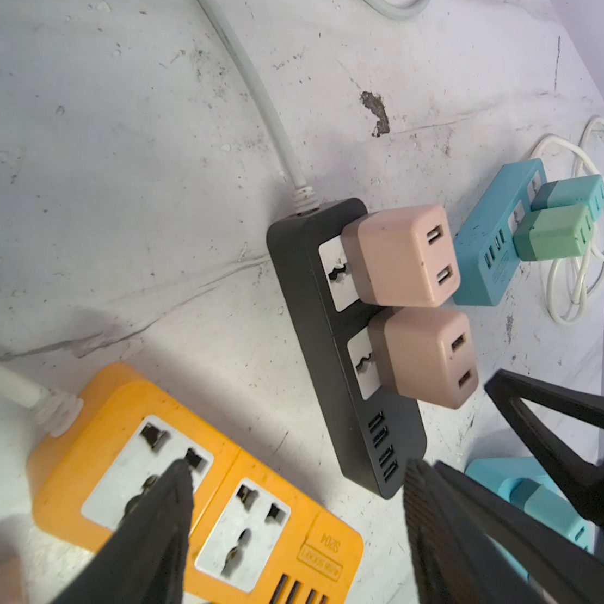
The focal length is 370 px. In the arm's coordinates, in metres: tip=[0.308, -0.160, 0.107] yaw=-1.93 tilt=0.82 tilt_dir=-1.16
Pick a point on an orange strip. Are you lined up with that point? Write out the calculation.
Orange strip: at (130, 398)
Spot straight below the gripper: (203, 421)
Offset right in the image: about -0.026 m
Offset up in the image: about 0.013 m
Image right, in the arm's axes = (cos(yaw), sin(yaw)) = (cos(-1.93), sin(-1.93)) = (-0.352, -0.936)
Image up, in the arm's axes = (-sin(yaw), cos(yaw)) = (0.936, -0.352)
Move = offset right * image right + offset up * image up = -0.026 * (-0.352, -0.936) + 0.013 * (0.936, -0.352) = (0.021, 0.020) m
New position = tip + move = (0.308, -0.160) + (0.021, 0.020) = (0.329, -0.140) m
Distance to move = sqrt(0.021^2 + 0.020^2) = 0.029 m
Lined up (within 0.02 m)? 0.029 >= 0.02, so no
